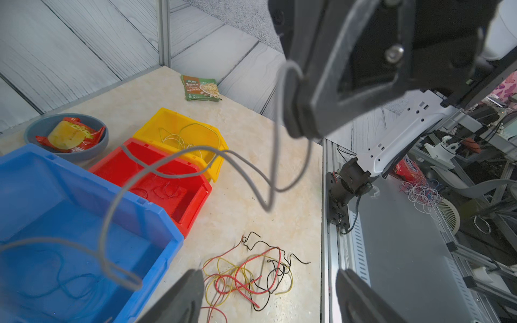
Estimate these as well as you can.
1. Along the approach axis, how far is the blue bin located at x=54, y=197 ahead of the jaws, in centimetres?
18.5 centimetres along the approach axis.
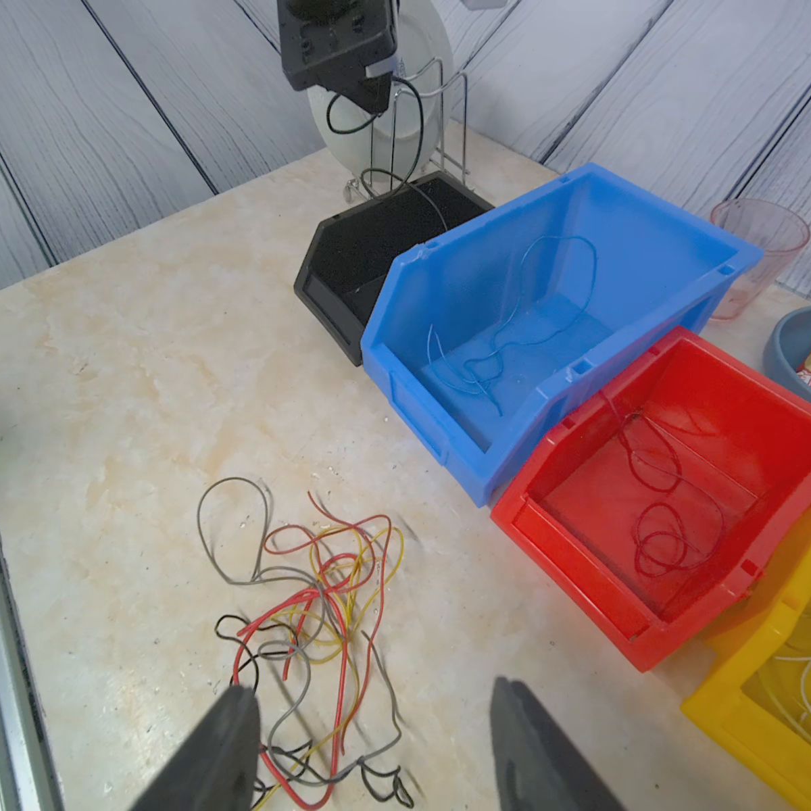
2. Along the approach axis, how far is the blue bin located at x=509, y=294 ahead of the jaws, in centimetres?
35.8 centimetres along the approach axis.
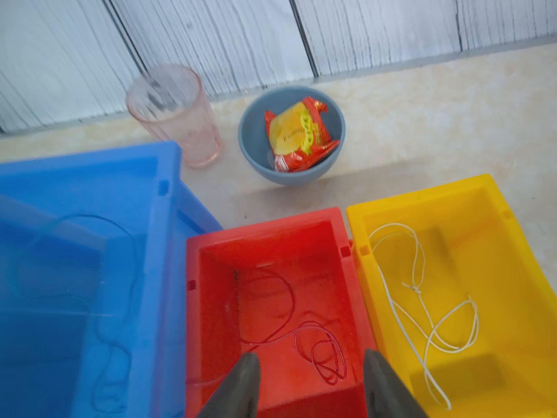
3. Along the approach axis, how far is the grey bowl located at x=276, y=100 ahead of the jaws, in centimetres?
24.4 centimetres along the approach axis.
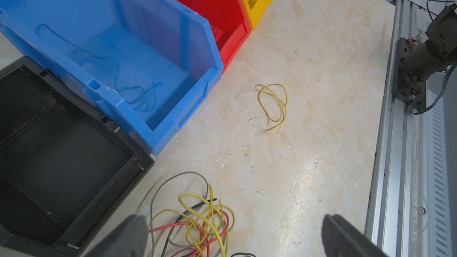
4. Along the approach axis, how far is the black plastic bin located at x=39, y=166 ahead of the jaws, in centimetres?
12.6 centimetres along the approach axis.
